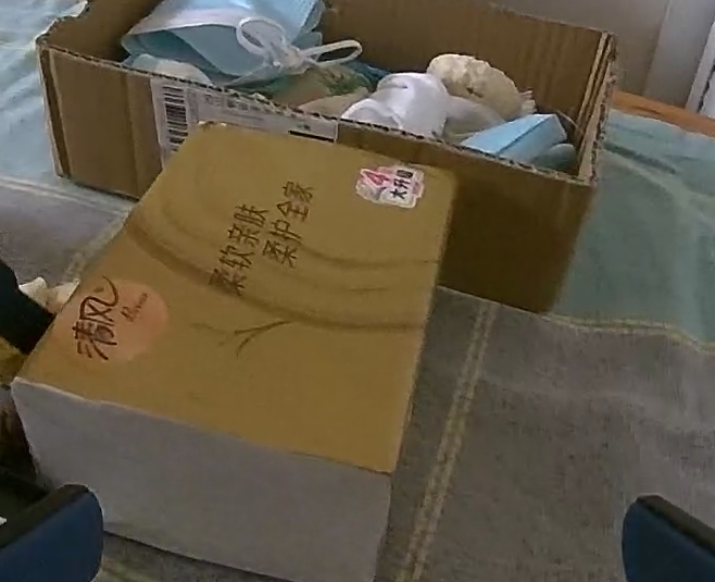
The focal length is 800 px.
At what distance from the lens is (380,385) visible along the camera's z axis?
19.4cm

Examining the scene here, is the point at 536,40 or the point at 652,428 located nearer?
the point at 652,428

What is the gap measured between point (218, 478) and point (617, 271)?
8.22 inches

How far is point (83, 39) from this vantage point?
1.075 ft

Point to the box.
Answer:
[328,108]

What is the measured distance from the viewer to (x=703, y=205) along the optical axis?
381mm

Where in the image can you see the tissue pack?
[263, 306]

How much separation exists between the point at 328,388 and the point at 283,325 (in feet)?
0.07

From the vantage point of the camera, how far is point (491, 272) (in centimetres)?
30.1

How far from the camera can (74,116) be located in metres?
0.32

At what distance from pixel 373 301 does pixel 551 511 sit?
8.7 centimetres

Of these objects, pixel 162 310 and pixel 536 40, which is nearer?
pixel 162 310

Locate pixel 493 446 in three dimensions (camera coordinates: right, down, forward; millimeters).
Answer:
(44, 50, 255)

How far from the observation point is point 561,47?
1.209 feet

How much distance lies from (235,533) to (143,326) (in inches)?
2.28

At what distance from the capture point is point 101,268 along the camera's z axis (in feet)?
0.71

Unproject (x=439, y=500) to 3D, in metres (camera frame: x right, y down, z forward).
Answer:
(0.025, 0.063, 0.237)

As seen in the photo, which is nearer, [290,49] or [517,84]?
[290,49]

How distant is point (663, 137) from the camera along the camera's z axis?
1.407 ft
